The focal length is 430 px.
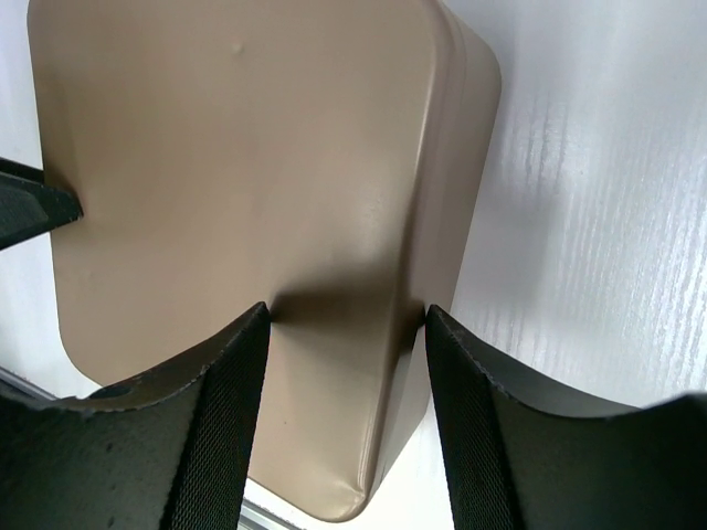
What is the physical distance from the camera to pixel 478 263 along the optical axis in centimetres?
17.4

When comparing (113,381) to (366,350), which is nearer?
(366,350)

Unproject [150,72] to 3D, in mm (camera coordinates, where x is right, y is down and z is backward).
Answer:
(-71, -67, -148)

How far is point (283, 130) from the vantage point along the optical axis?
0.127 metres

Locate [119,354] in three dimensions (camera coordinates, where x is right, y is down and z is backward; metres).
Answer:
(-0.109, 0.042, -0.199)

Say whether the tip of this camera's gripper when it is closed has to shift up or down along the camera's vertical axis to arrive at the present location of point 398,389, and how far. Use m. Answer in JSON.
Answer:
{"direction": "down", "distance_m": 0.022}

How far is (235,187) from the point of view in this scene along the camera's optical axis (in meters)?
0.142

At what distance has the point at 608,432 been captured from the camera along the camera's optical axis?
0.043 m

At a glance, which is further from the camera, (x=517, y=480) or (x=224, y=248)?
(x=224, y=248)

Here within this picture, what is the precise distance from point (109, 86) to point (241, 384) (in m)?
0.126

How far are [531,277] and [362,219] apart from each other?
81 mm

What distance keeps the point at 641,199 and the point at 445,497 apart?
0.520 feet

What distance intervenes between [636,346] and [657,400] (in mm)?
21

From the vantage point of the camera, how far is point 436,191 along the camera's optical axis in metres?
0.120

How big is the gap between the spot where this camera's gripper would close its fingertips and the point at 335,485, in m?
0.059

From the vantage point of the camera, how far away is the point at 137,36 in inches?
5.80

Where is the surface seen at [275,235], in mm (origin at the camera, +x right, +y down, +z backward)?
(-25, -9, -138)

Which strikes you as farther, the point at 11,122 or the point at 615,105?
the point at 11,122

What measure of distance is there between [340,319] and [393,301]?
0.063 ft

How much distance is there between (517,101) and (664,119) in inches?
1.79

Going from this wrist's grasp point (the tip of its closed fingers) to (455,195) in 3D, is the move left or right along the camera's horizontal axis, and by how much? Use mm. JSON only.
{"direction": "right", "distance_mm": 35}

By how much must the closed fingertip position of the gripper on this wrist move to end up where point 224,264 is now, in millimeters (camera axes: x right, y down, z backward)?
(-43, -18, -3)

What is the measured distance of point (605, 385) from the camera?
6.37 inches

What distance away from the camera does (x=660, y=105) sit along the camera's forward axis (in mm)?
134

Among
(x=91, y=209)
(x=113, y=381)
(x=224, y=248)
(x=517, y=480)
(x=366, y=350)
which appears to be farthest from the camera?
(x=113, y=381)

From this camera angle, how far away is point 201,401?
0.273 ft

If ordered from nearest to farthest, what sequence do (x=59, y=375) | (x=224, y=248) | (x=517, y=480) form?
1. (x=517, y=480)
2. (x=224, y=248)
3. (x=59, y=375)
